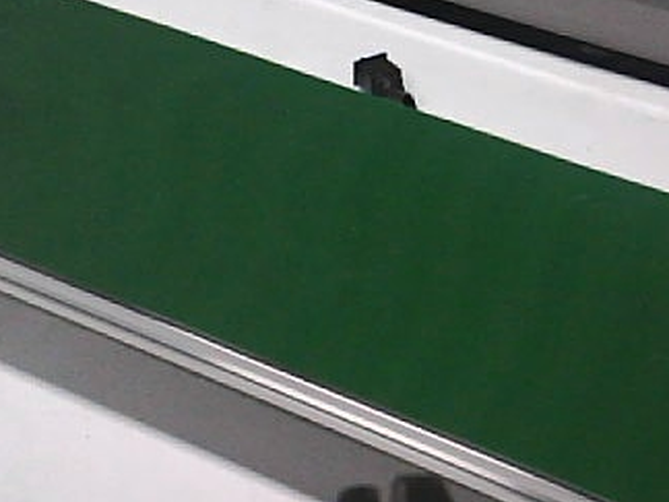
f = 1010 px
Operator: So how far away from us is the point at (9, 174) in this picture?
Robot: Roughly 0.394 m
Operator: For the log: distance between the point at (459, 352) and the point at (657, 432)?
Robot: Roughly 0.068 m
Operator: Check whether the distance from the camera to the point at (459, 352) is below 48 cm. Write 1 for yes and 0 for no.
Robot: 1
